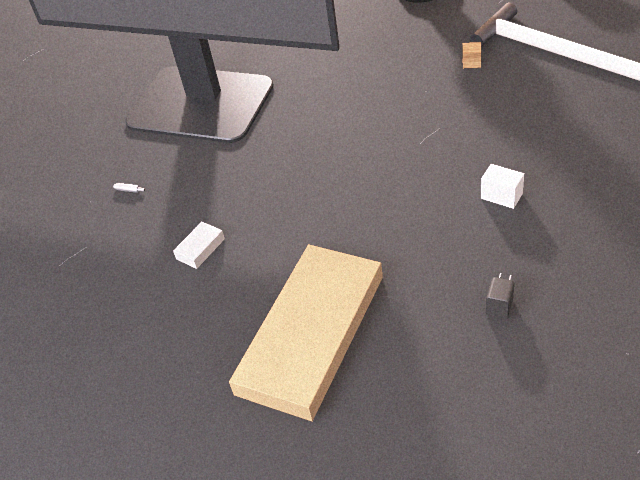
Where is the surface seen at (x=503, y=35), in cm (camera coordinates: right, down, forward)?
(31.5, -35.1, 141.1)

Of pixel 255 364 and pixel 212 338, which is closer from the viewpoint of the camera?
pixel 255 364

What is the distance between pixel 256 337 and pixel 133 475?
21.4 centimetres

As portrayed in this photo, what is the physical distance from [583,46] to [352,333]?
65.5 centimetres

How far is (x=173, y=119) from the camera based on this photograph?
136.3cm

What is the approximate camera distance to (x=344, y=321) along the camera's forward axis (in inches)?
39.89

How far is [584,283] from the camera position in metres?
1.046

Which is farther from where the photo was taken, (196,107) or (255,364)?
(196,107)

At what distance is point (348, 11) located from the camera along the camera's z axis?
5.031 feet

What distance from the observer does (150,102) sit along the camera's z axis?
4.602 feet

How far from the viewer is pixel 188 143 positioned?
1.332m

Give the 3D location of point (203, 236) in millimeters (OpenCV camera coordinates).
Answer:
(-164, -5, 1158)

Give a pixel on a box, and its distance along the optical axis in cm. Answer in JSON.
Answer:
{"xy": [307, 332], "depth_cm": 100.9}

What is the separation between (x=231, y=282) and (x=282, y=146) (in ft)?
0.913

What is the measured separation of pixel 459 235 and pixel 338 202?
0.609ft

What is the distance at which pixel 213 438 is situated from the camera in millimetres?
962

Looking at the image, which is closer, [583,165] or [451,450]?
[451,450]

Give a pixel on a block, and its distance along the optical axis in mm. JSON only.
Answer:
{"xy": [502, 186], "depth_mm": 1127}

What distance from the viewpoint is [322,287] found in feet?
3.458
